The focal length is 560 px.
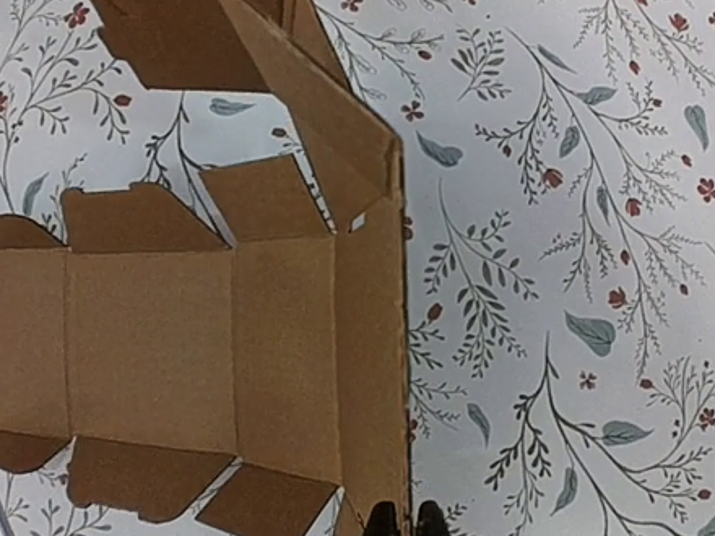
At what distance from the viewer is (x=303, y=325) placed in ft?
0.811

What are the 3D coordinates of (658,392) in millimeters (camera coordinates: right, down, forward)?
(170, 73, 279)

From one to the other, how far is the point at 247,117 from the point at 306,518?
0.211 meters

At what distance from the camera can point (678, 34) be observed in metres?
0.316

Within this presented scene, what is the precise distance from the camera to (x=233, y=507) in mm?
223

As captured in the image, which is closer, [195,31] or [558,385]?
[195,31]

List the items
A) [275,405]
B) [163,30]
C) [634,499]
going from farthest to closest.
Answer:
[634,499]
[275,405]
[163,30]

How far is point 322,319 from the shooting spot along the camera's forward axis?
24.3cm

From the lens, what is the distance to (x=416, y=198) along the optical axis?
0.966 ft

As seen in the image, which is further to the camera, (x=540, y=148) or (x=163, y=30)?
(x=540, y=148)

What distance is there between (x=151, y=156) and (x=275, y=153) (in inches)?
2.83

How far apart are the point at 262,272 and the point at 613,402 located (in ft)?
0.654

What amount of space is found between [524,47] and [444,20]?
5.2 centimetres

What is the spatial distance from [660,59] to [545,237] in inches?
6.24

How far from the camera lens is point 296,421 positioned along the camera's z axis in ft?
0.798

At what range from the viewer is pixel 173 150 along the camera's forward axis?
0.974ft

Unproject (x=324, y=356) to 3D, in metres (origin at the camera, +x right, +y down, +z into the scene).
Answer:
(-0.015, 0.039, 0.241)

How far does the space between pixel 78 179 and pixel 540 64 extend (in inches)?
11.19

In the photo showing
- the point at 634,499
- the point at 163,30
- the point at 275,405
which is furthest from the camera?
the point at 634,499

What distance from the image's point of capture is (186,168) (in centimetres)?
29.5

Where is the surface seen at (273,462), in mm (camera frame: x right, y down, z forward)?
(-39, 90, 245)

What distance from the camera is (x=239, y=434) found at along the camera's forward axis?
0.831ft

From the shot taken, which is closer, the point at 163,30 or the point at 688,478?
the point at 163,30
